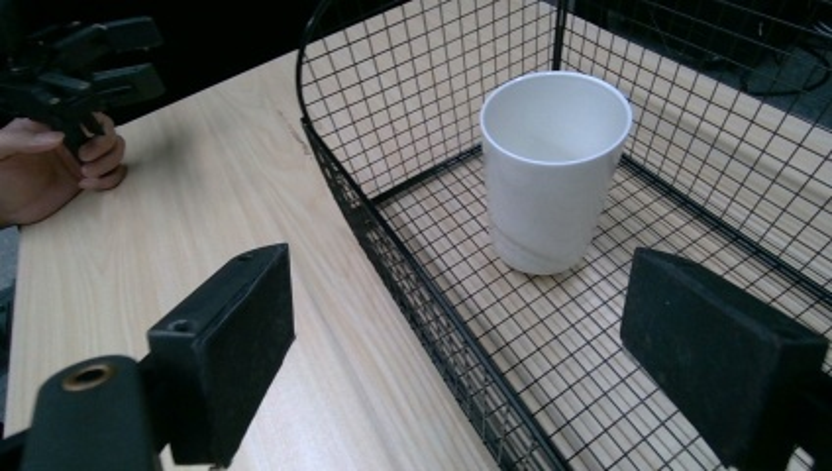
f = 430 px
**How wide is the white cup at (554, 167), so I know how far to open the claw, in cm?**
6.5 centimetres

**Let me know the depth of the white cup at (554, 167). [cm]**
19.0 centimetres or so.

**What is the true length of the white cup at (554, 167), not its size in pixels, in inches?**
4.5 inches.

